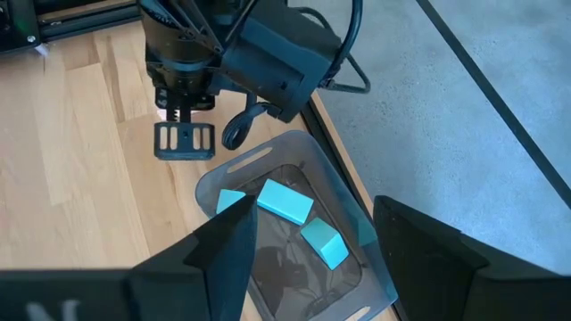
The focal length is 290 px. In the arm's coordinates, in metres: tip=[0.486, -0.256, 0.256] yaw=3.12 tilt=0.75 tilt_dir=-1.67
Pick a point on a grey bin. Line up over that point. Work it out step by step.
Grey bin: at (294, 241)
Spot straight below the gripper: (276, 257)
Error right in the image ≈ 0.023 m
Error up in the image ≈ 0.019 m
Image right, in the arm's axes = (cos(yaw), sin(yaw)) = (cos(3.12), sin(3.12)) = (-1.000, 0.022)
Image up, in the arm's axes = (-sin(yaw), cos(yaw)) = (-0.022, -1.000)
Move = error right · image right + error up · image up = 0.023 · (-1.000, 0.022) + 0.019 · (-0.022, -1.000) = (-0.023, -0.018) m
New position = tip + move = (0.486, -0.256) + (-0.023, -0.018) = (0.463, -0.274) m
Distance to move = √((-0.023)² + (-0.018)²) = 0.029 m
Lined up before moving (within 0.02 m)? 0.029 ≥ 0.02, so no
